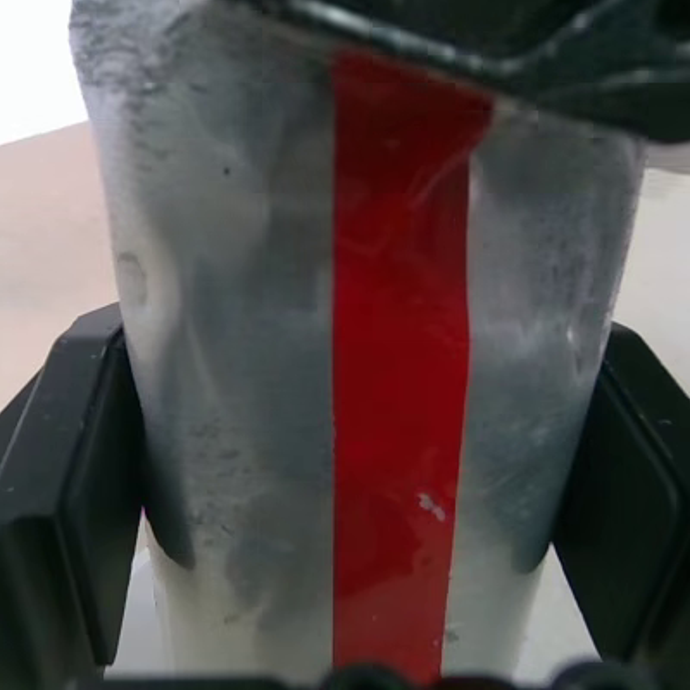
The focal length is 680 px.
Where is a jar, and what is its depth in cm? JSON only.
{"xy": [366, 347], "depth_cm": 5.8}
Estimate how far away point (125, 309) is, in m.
0.065
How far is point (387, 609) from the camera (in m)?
0.071
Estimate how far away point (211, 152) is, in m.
0.056
